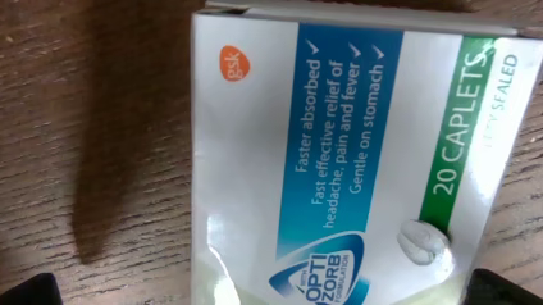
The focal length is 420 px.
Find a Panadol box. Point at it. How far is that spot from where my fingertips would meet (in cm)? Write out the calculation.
Where the fingertips would meet: at (262, 294), depth ≈ 9.5 cm
Panadol box: at (361, 100), depth ≈ 6.1 cm
Ahead = object depth - fingertip depth = 6.1 - 9.5 = -3.4 cm
Right of the fingertips ≈ 1.5 cm
Down from the fingertips ≈ -4.1 cm
Distance = sqrt(ahead^2 + right^2 + down^2) = sqrt((-3.4)^2 + 1.5^2 + (-4.1)^2) = 5.5 cm
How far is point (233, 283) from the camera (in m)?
0.074
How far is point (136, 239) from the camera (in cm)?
10.3
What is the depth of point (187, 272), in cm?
10.7
